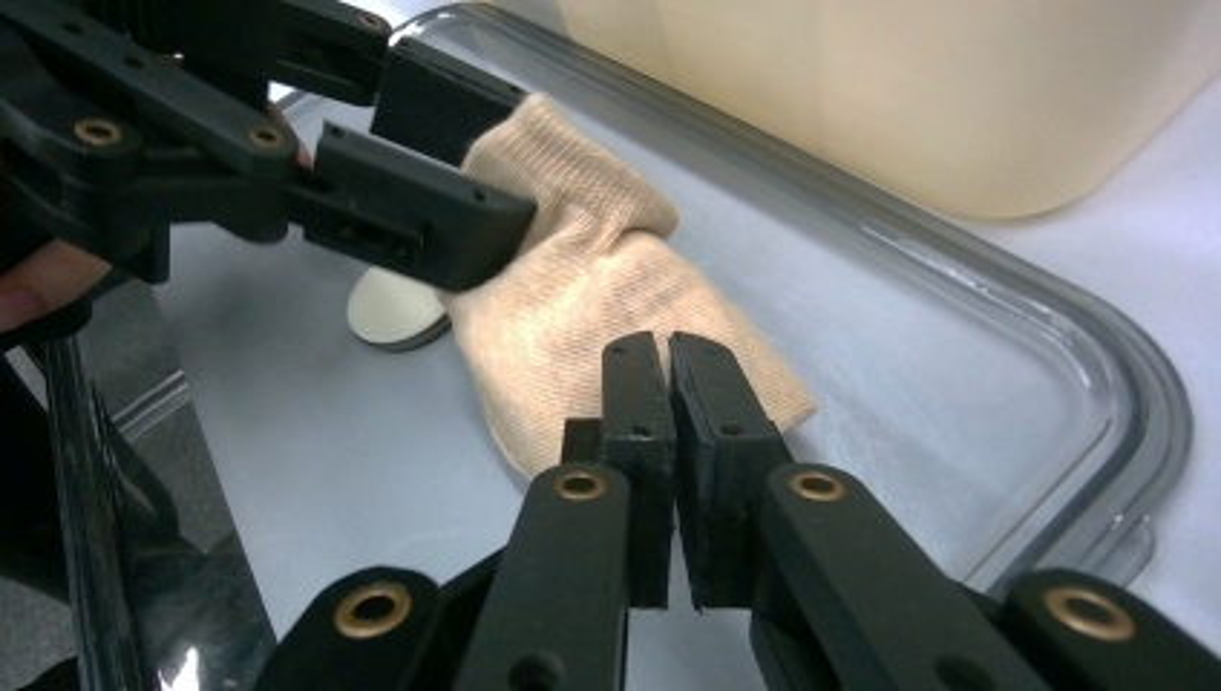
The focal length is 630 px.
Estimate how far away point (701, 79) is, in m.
0.182
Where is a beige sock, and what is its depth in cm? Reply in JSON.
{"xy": [606, 306], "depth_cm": 11.1}
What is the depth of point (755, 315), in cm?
14.5
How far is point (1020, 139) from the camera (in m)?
0.120
